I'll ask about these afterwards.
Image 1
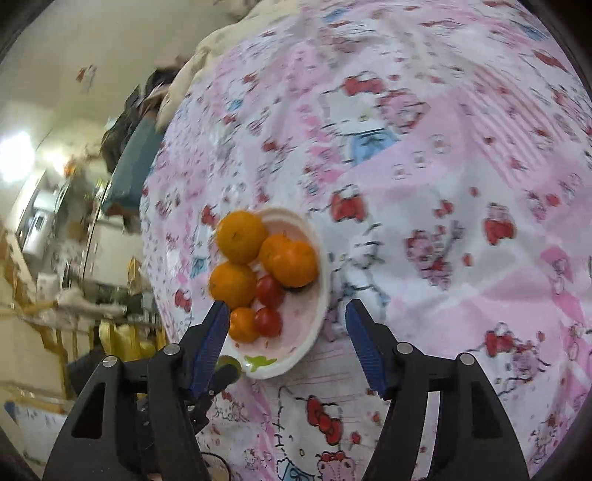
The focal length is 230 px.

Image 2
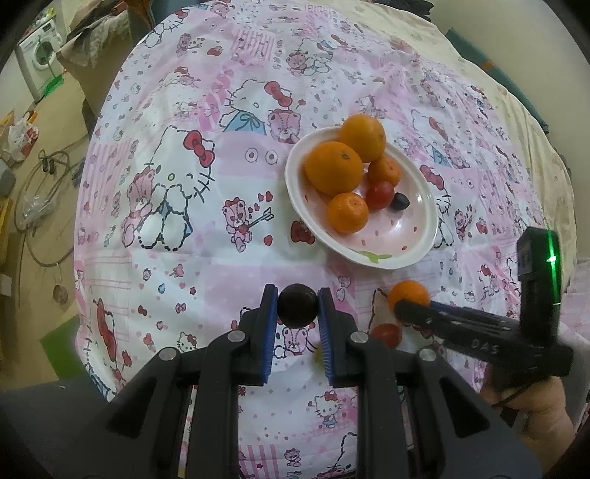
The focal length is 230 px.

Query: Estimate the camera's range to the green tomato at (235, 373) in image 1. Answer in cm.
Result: 20.1
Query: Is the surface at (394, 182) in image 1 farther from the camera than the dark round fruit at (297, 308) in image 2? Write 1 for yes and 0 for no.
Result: 1
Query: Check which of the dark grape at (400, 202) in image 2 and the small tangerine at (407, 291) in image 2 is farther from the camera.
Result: dark grape
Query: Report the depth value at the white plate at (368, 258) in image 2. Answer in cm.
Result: 21.3
